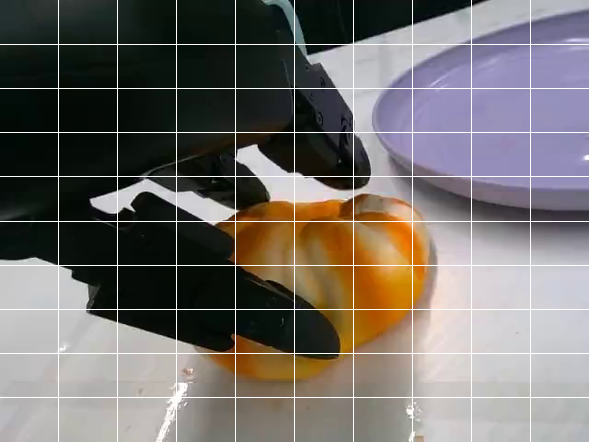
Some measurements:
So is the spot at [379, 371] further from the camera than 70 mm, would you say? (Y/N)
Y

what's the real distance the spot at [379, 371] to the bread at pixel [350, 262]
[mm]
42

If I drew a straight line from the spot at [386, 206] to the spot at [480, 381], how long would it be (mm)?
72

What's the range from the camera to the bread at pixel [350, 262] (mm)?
131

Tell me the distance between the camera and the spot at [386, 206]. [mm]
151

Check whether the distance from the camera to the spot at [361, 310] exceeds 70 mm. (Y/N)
Y

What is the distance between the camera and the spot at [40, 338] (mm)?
221

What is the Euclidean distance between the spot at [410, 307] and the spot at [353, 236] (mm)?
36

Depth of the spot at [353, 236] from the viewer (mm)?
135

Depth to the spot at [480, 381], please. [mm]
118

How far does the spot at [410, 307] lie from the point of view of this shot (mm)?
139

